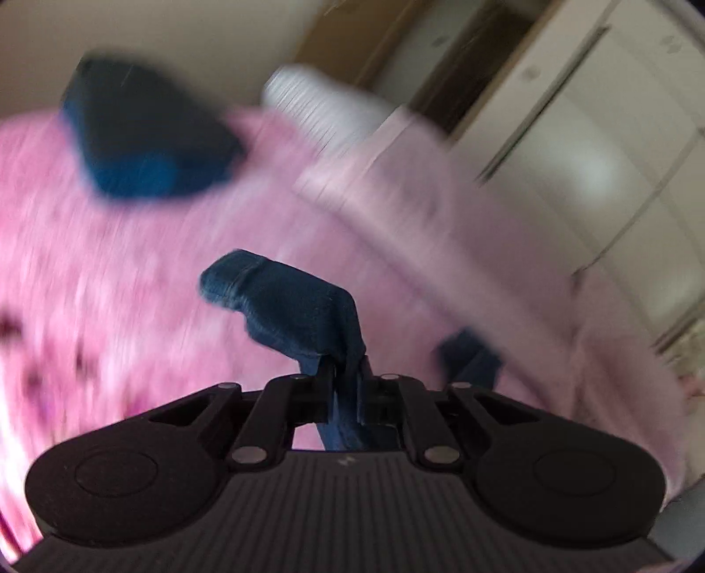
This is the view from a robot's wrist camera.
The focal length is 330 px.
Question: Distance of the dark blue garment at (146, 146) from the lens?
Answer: 0.326 metres.

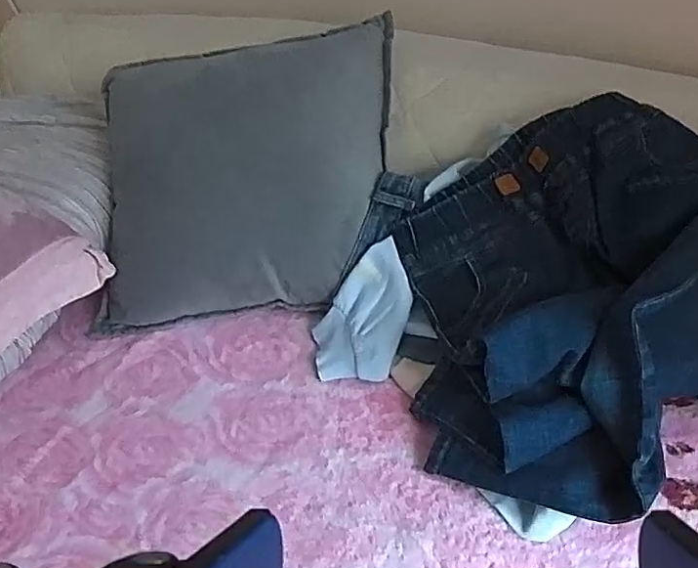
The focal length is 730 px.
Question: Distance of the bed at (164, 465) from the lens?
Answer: 0.743 metres.

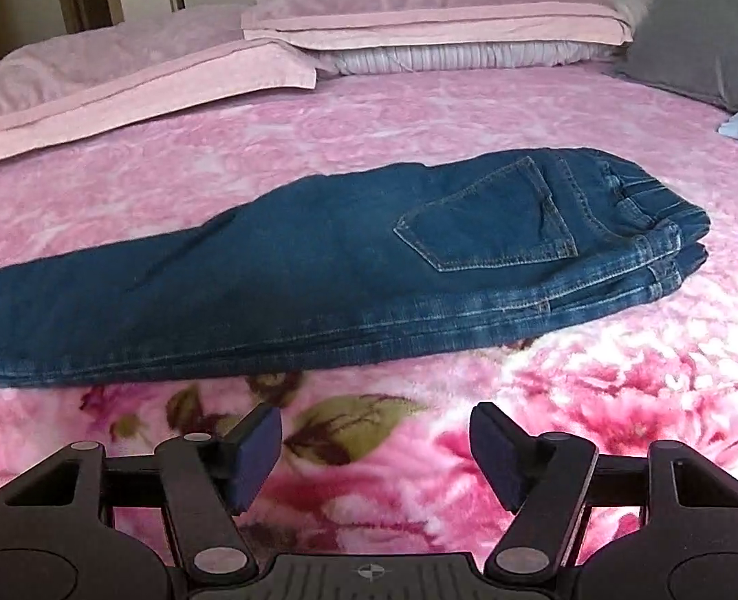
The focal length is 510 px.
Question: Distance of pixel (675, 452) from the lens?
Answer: 0.081 metres.

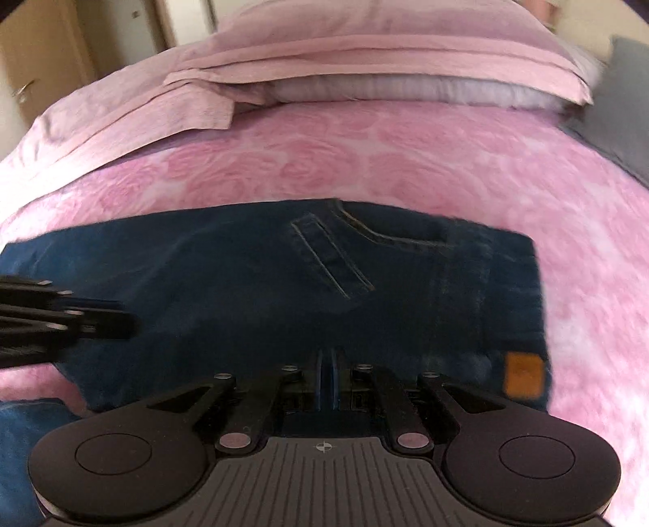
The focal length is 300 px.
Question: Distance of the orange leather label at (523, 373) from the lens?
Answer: 0.153 metres.

